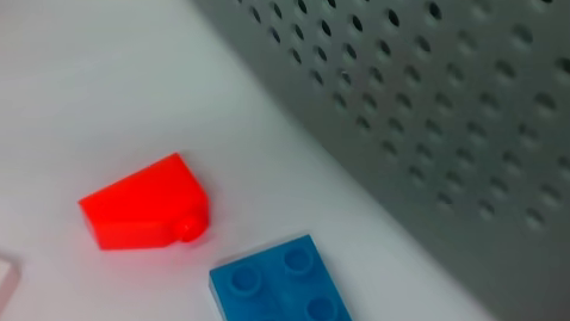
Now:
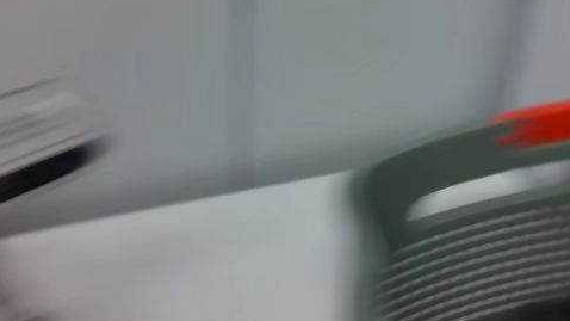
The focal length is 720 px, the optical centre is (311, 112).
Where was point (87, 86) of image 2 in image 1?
out of view
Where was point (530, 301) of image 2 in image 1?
out of view
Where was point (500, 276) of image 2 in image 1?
out of view
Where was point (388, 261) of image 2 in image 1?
out of view
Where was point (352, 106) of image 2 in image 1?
out of view
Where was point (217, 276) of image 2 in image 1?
out of view
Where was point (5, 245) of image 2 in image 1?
out of view
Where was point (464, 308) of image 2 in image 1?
out of view
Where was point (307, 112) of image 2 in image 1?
out of view
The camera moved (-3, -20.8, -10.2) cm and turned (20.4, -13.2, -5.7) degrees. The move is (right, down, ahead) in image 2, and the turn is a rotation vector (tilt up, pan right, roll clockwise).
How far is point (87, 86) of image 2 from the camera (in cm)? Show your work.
Same point in image 1: out of view, so can't triangulate
Depth by eye ≈ 59.9 cm
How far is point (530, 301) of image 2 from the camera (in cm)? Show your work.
Same point in image 1: out of view, so can't triangulate
Depth by eye ≈ 49.8 cm
